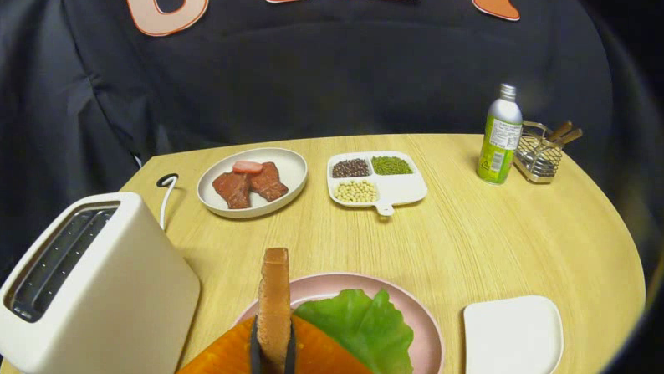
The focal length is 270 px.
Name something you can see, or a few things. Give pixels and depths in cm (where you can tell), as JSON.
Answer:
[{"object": "round pink plate", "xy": [429, 342], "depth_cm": 20.8}, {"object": "orange-topped base slice", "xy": [224, 365], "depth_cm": 7.8}, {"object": "cream two-slot toaster", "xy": [96, 301], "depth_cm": 11.1}, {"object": "ruffled green lettuce leaf", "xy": [362, 325]}, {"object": "square white tray", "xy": [513, 348]}]

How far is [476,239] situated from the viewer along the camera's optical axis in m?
0.348

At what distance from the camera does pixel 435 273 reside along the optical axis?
30.4cm

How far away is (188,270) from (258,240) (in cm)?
12.4

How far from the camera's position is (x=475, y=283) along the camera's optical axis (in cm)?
28.4

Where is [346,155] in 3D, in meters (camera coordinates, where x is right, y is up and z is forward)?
(0.030, 0.071, 0.532)

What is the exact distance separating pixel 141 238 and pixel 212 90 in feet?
2.111

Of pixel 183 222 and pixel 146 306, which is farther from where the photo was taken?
pixel 183 222

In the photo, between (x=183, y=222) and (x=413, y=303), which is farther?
(x=183, y=222)

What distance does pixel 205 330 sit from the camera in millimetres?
232

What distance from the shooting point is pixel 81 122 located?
559 millimetres

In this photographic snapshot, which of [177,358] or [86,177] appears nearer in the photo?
[177,358]

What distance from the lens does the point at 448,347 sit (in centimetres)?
21.5

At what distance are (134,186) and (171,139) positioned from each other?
355mm

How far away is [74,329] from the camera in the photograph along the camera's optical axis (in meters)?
0.084

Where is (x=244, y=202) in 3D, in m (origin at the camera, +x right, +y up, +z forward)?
(-0.135, -0.028, 0.409)

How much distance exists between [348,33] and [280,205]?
1.619 feet

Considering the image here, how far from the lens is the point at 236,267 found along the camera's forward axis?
0.318 metres
